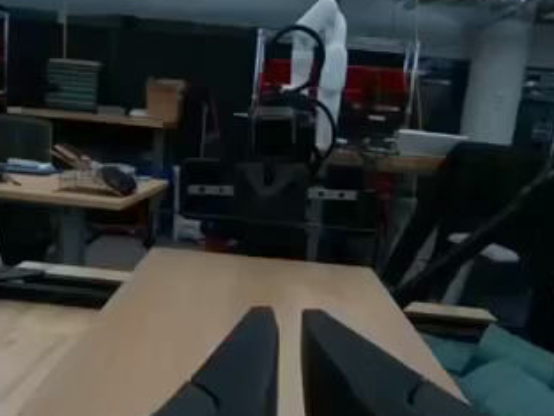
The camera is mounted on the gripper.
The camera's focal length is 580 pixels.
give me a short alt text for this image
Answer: gripper fingers over an empty wooden table in a dark robotics workspace.
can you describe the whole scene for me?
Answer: two dark gripper fingers reach in from the bottom over a light wooden table with nothing on it. behind it is a dimly lit workspace with a white robot arm, desks with assorted items on them, and something red further back. some teal fabric-like material is bunched up at the lower right.
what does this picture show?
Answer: a dim workshop or lab seen from a gripper's camera, with two dark fingers over a bare wooden tabletop and a white robot arm in the background.
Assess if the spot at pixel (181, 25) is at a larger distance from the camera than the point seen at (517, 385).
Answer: Yes.
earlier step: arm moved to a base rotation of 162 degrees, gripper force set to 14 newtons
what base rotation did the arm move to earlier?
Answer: it moved to a base rotation of 162 degrees.
